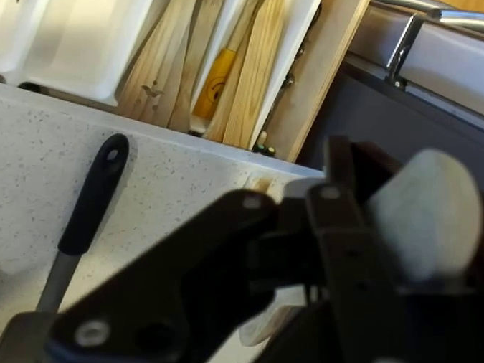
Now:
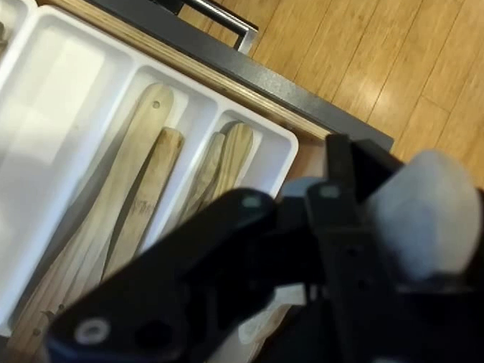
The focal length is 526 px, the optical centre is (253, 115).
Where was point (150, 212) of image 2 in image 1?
[220, 5]
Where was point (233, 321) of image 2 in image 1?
on the gripper
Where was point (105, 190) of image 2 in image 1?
out of view
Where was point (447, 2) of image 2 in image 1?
out of view
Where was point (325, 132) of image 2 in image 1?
out of view
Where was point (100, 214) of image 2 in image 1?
[178, 4]
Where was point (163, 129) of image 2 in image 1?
out of view
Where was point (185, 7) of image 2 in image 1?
out of view
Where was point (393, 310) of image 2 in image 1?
on the gripper
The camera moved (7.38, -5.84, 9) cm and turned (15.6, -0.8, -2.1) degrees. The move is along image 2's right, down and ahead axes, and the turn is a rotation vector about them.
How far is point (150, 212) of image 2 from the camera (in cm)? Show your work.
In image 1: (220, 5)
Lens distortion: small
With the camera's turn undone = (220, 5) rotated by (-15.6, 0.8, 2.1) degrees = (229, 149)
Shift in x = 229 − 150 = 79 px
Pixels from centre = 229 − 253 = -24 px
Depth = (focal length × move right − pixels from centre × move ahead) / shift = (526 × 7.38 − (-24) × 9) / 79 = (3881.88 − (-216)) / 79 = 4097.88 / 79 = 51.9 cm
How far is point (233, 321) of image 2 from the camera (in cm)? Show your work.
In image 1: it moves with the camera, so can't triangulate
Estimated depth ≈ 11.8 cm
